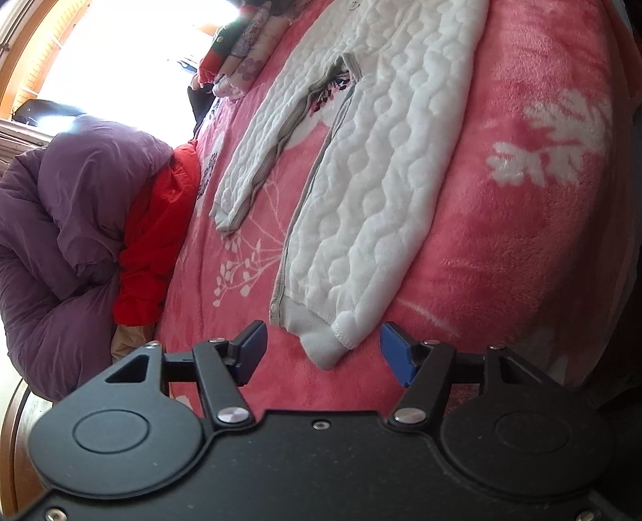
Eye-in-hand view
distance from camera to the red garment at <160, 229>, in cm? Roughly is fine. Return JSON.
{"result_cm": 57}

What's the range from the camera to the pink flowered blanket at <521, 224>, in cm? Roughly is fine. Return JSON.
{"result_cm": 12}

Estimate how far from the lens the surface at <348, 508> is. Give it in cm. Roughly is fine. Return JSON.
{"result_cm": 4}

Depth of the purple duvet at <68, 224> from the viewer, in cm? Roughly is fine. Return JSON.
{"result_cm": 48}

